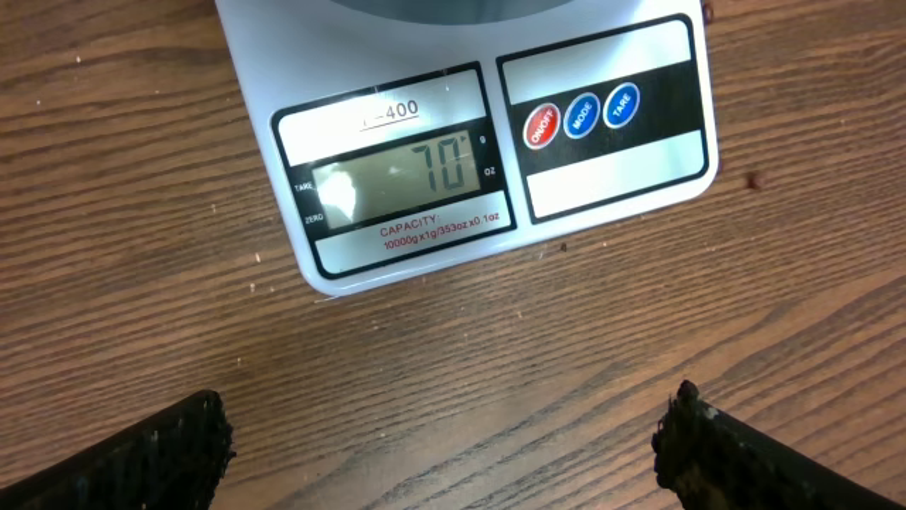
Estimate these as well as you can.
### How distant is the scale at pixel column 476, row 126 from the gripper fingertips, in centimeters?
Around 9.4 cm

